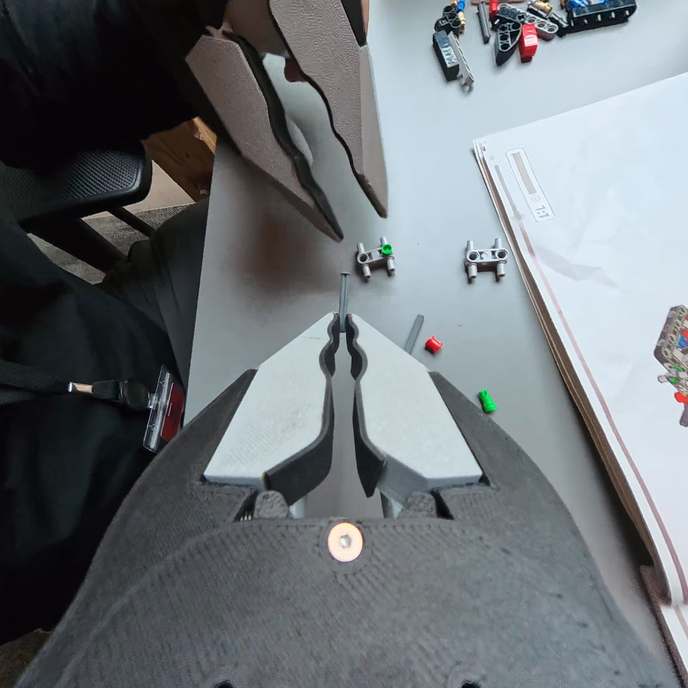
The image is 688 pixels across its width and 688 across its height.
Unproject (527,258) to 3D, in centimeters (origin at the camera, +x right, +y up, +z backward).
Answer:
(10.8, 5.1, -17.0)

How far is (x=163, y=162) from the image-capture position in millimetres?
844

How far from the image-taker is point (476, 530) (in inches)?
2.03

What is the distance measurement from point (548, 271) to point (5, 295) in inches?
13.94

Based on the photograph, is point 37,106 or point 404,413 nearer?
point 404,413

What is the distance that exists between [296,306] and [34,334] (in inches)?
7.68

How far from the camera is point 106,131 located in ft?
0.905

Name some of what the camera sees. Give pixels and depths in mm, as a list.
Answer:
- grey axle (413, 333): 176 mm
- open instruction booklet (595, 260): 163 mm
- red bush (433, 344): 169 mm
- green pin (487, 401): 158 mm

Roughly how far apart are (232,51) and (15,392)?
0.777 ft

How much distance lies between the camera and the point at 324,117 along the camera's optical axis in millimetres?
226

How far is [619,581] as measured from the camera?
5.38 inches

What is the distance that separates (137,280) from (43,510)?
0.255 meters

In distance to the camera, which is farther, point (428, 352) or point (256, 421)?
point (428, 352)

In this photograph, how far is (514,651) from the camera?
0.039 meters

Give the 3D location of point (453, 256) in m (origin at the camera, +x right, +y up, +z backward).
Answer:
(0.070, 0.056, -0.184)

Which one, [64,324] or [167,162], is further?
[167,162]

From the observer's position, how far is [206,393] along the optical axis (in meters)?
0.197

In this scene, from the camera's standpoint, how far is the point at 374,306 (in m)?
0.188
